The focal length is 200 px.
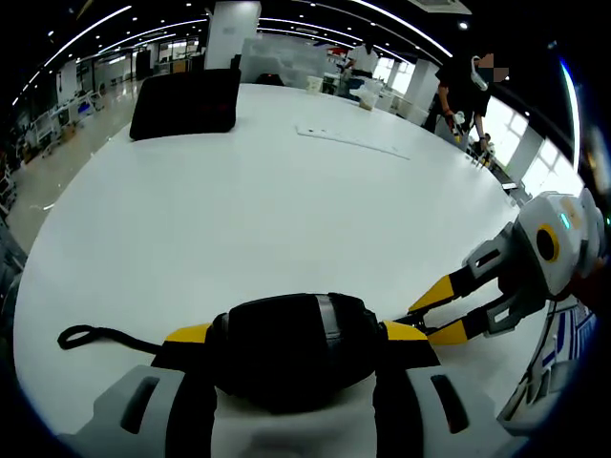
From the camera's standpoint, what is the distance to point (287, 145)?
34.3cm

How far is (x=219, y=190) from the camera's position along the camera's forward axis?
23.5 centimetres

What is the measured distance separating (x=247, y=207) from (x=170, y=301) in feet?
0.436

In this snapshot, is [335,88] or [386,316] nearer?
[386,316]

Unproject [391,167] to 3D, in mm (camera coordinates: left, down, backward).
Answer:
(-198, -143, -388)

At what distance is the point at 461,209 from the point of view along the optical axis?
367 millimetres

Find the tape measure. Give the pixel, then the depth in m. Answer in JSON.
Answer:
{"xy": [287, 356], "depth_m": 0.066}

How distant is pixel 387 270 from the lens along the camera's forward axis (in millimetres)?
207

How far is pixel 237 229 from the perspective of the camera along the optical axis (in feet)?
0.665

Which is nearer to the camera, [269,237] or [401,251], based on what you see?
[269,237]

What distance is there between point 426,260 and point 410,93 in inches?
242.66

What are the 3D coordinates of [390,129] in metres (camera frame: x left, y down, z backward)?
(-0.348, -0.401, -0.644)

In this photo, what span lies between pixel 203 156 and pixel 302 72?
0.947 m

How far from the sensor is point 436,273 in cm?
21.9

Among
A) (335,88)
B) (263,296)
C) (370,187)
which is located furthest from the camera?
(335,88)

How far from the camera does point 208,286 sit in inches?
6.21

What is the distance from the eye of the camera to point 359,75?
2.015 metres

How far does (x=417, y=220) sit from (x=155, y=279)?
352mm
